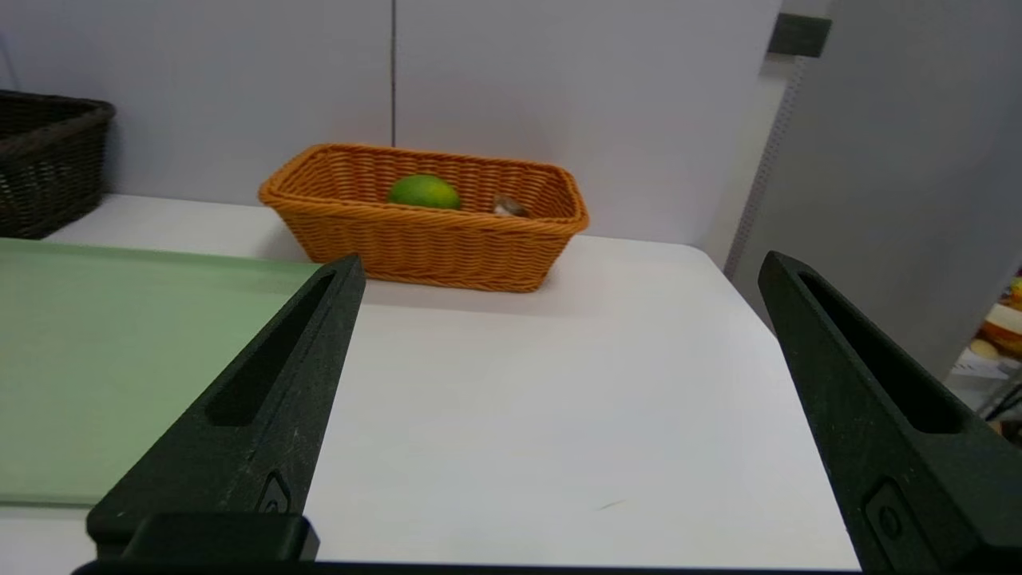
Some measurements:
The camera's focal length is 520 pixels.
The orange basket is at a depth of 18.3 in.
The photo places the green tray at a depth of 15.4 in.
